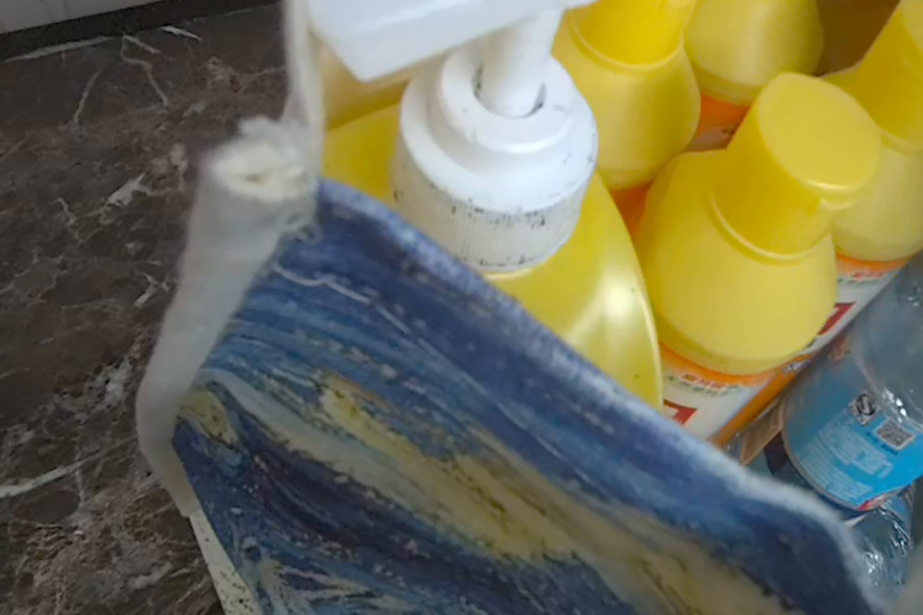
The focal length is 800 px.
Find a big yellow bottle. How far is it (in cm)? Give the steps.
Pixel: (731, 239)
Opposite edges: (644, 219), (835, 281)
Size in pixels = √((835 - 644)² + (281 - 219)²) = 201 px
True size ≈ 4.5 cm
Depth = focal length × true size / size in pixels = 800 × 4.5 / 201 = 17.9 cm
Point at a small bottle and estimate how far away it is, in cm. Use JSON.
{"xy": [620, 44], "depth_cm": 18.6}
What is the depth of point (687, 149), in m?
0.22
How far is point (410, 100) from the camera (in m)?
0.13
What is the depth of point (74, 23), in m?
0.44
